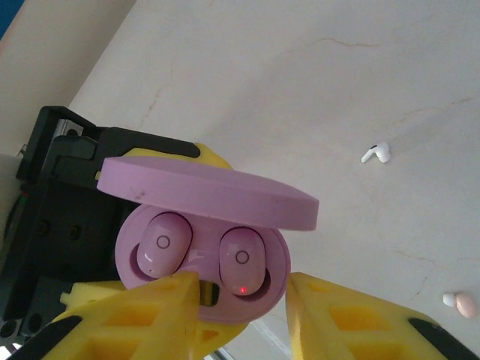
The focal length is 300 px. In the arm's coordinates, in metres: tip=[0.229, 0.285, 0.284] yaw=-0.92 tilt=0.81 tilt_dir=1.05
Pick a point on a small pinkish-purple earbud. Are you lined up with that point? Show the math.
Small pinkish-purple earbud: at (163, 245)
Spot straight below the gripper: (242, 285)
Gap right in the image ≈ -0.020 m
Gap up in the image ≈ 0.012 m
Image right, in the arm's axes = (cos(yaw), sin(yaw)) = (cos(-0.92), sin(-0.92)) = (0.606, -0.796)
Image up, in the arm's axes = (-sin(yaw), cos(yaw)) = (0.796, 0.606)
Move = gap right × image right + gap up × image up = -0.020 × (0.606, -0.796) + 0.012 × (0.796, 0.606) = (-0.003, 0.023) m
New position = tip + move = (0.229, 0.285) + (-0.003, 0.023) = (0.226, 0.308) m
Length of the move = √((-0.003)² + 0.023²) = 0.023 m
Lined up (within 0.02 m)? 0.023 ≥ 0.02, so no
